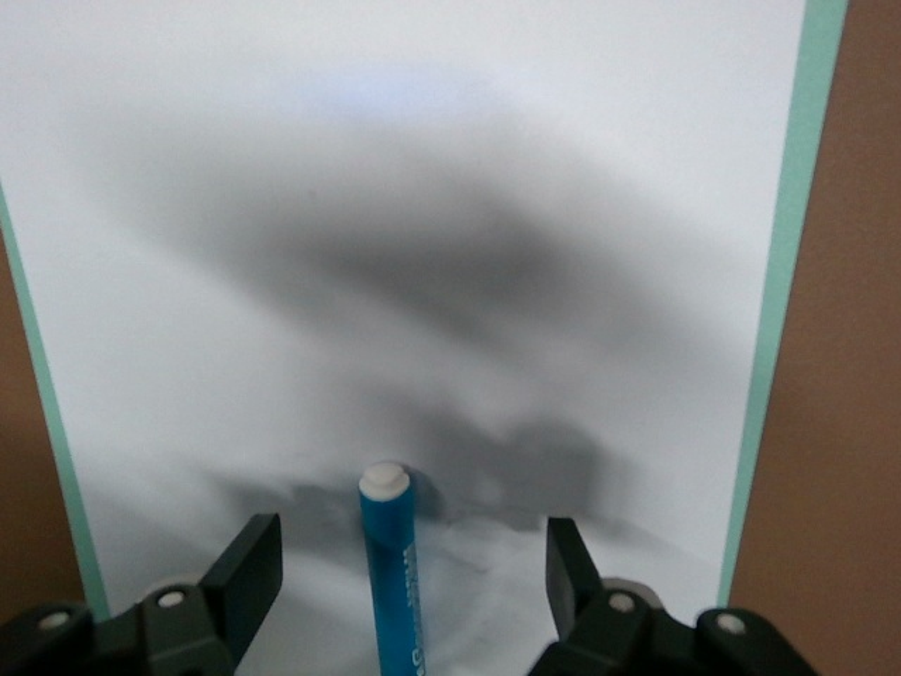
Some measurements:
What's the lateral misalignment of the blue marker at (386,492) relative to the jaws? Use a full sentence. The lateral shift required before the jaws line up with the blue marker is 0.9 cm to the left.
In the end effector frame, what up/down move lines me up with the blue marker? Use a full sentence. Measured in the wrist cam image, the blue marker's vertical distance from the end effector's aim line is 1.4 cm up.
